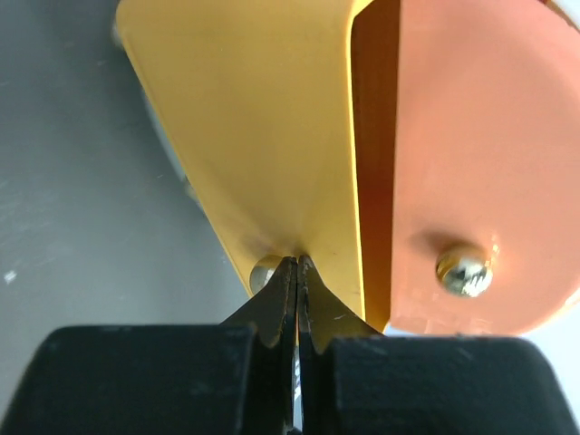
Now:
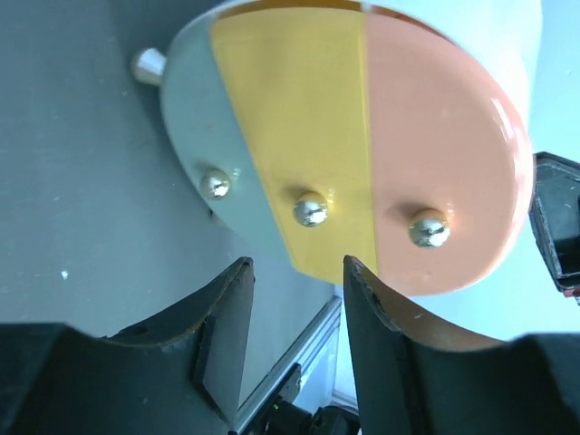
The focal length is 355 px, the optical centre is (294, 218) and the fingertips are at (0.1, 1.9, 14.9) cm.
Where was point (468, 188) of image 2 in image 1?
[526, 223]
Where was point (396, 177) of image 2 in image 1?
[427, 198]
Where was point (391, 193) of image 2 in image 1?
[419, 218]
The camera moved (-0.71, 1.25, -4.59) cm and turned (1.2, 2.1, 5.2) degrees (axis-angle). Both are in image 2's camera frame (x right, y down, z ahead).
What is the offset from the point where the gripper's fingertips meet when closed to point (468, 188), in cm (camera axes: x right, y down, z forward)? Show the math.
Same point in image 1: (526, 223)
Lens distortion: small
With the camera's turn undone = (526, 223) rotated by (-1.2, -2.1, -5.2) degrees = (508, 210)
Disparity in x = 508 − 468 = 40 px
Pixels from centre = 508 − 294 = 214 px
Depth = (focal length × move right − pixels from centre × move ahead) / disparity = (355 × (-0.71) − 214 × (-4.59)) / 40 = (-252.05 − (-982.26)) / 40 = 730.21 / 40 = 18.3 cm
Right of the camera = (x − centre x) × depth / focal length = (468 − 294) × 18.3 / 355 = 9.0 cm
Down from the camera = (y − centre y) × depth / focal length = (188 − 218) × 18.3 / 355 = -1.5 cm
From the fingertips = (right, down, depth) − fingertips = (9.0, -1.5, 18.3) − (0.1, 1.9, 14.9) = (8.9, -3.4, 3.4) cm
Between the fingers? no
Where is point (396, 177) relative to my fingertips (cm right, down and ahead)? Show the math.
Same point in image 1: (427, 198)
Lens distortion: small
With the camera's turn undone = (427, 198) rotated by (-1.2, -2.1, -5.2) degrees = (410, 194)
Disparity in y = 194 − 177 = 17 px
Pixels from centre = 194 − 218 = -24 px
Depth = (focal length × move down − pixels from centre × move ahead) / disparity = (355 × 1.25 − (-24) × (-4.59)) / 17 = (443.75 − 110.16) / 17 = 333.59 / 17 = 19.6 cm
Right of the camera = (x − centre x) × depth / focal length = (396 − 294) × 19.6 / 355 = 5.6 cm
Down from the camera = (y − centre y) × depth / focal length = (177 − 218) × 19.6 / 355 = -2.3 cm
From the fingertips = (right, down, depth) − fingertips = (5.6, -2.3, 19.6) − (0.1, 1.9, 14.9) = (5.5, -4.2, 4.7) cm
Between the fingers? no
